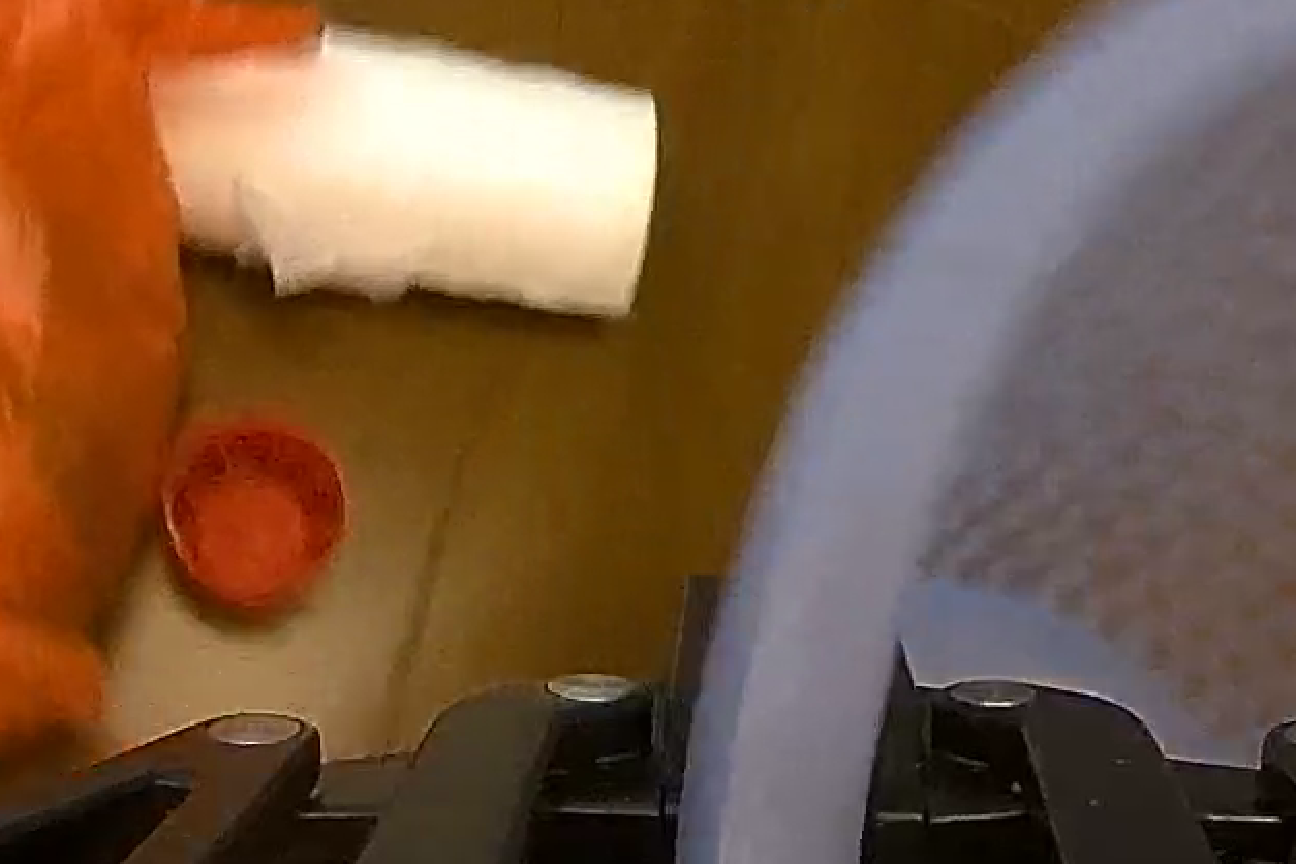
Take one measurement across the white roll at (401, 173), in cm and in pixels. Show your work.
Physical size ≈ 5.3 cm
Endpoints: (392, 295), (412, 43)
Size in pixels = sqrt((412 - 392)^2 + (295 - 43)^2) = 253 px
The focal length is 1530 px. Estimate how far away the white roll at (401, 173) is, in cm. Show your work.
Depth = focal length * physical size / size in pixels = 1530 * 5.3 / 253 = 32.1 cm
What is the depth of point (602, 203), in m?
0.312
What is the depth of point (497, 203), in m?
0.305
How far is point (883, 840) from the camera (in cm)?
8.2
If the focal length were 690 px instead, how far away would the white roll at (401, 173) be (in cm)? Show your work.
Depth = focal length * physical size / size in pixels = 690 * 5.3 / 253 = 14.5 cm
